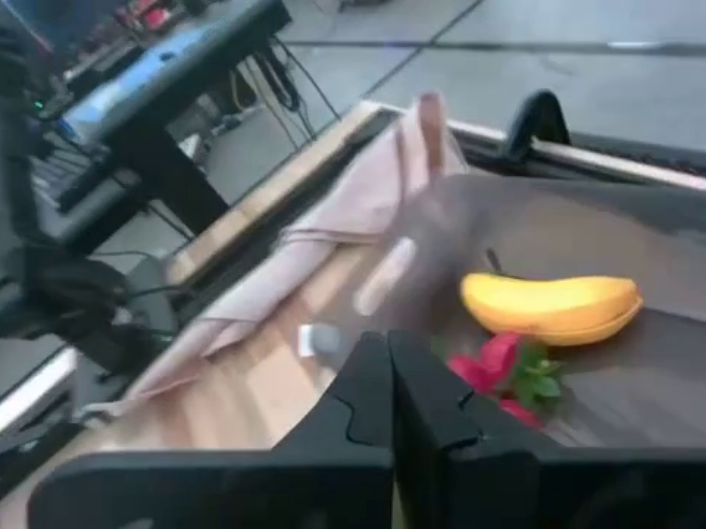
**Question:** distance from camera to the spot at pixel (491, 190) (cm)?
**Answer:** 28.2

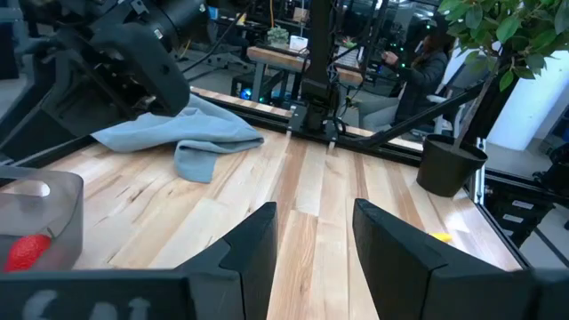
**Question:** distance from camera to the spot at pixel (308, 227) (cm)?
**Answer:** 42.2

